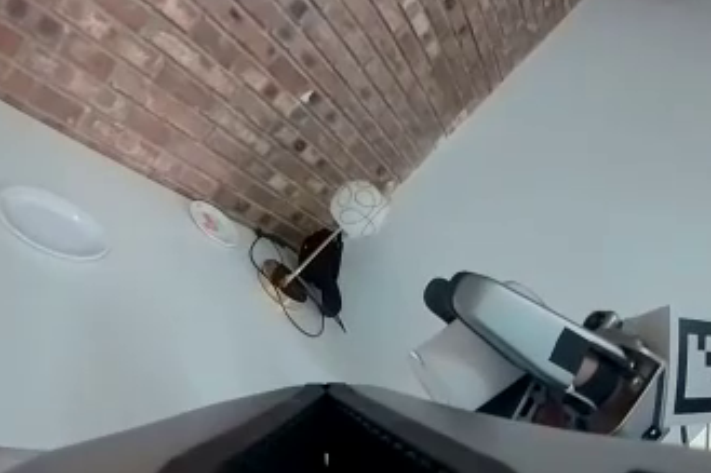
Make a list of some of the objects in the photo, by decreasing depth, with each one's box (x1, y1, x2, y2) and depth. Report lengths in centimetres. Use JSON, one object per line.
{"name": "small white dish", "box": [188, 201, 240, 248], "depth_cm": 80.7}
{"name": "white table lamp", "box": [261, 181, 389, 302], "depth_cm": 68.3}

